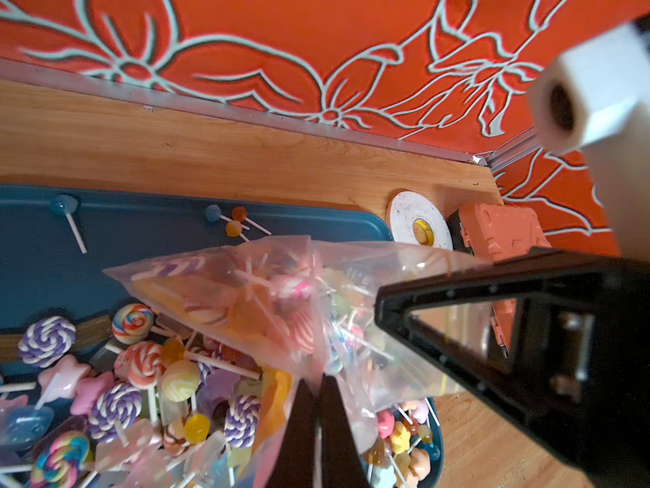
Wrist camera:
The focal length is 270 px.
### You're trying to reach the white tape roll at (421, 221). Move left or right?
Right.

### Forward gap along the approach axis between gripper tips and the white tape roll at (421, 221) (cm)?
29.9 cm.

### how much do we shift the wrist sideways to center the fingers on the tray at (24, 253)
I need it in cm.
Left by 19.2 cm.

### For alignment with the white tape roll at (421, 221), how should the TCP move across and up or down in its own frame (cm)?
Right by 15.6 cm, then down by 7.3 cm.

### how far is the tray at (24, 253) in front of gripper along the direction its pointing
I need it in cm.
9.5 cm.

